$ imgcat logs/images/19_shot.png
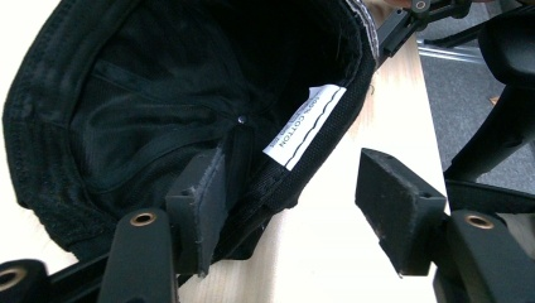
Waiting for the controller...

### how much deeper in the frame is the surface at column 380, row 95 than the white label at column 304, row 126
5.5 inches

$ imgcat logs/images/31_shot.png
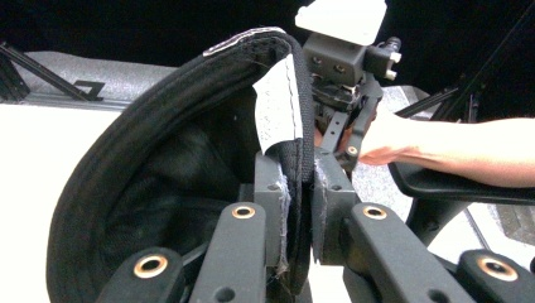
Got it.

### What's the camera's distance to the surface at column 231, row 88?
5.1 inches

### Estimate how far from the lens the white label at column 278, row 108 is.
4.0 inches

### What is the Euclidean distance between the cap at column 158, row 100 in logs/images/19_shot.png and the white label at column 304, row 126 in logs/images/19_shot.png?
5.8 inches

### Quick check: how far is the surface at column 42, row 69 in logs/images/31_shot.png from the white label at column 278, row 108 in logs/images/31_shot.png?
56.9 inches

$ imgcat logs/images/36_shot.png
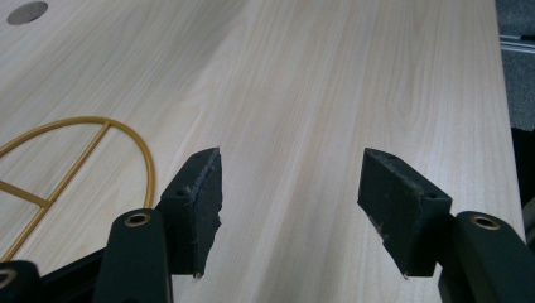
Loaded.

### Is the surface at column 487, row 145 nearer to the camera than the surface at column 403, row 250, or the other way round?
the surface at column 403, row 250

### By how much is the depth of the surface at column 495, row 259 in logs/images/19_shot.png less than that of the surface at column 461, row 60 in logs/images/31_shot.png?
50.8 inches

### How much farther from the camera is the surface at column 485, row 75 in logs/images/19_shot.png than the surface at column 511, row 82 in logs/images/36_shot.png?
6.5 inches

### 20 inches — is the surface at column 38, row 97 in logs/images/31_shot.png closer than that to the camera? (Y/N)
N

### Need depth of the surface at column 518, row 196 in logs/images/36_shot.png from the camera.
6.7 inches

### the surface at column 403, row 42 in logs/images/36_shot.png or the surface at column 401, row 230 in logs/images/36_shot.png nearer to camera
the surface at column 401, row 230 in logs/images/36_shot.png

